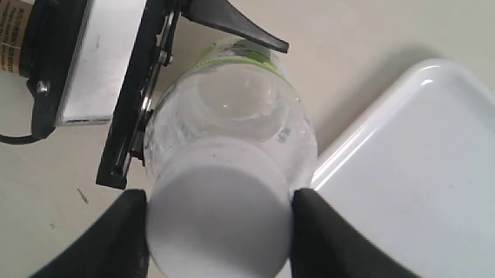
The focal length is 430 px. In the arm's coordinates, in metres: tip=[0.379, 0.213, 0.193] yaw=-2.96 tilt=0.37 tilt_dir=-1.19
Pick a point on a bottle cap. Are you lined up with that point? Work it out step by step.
Bottle cap: at (218, 233)
Going straight down, the gripper lands at: (220, 223)
Error right in the image ≈ 0.001 m
Error up in the image ≈ 0.003 m
Image right, in the arm's axes = (cos(yaw), sin(yaw)) = (cos(-2.96), sin(-2.96)) = (-0.984, -0.181)
Image up, in the arm's axes = (-sin(yaw), cos(yaw)) = (0.181, -0.984)
Move = error right * image right + error up * image up = 0.001 * (-0.984, -0.181) + 0.003 * (0.181, -0.984) = (0.000, -0.003) m
Target = tip + move = (0.379, 0.213) + (0.000, -0.003) = (0.379, 0.210) m
Distance to move = sqrt(0.000^2 + (-0.003)^2) = 0.003 m
Lined up (within 0.02 m)? 0.003 < 0.02, so yes
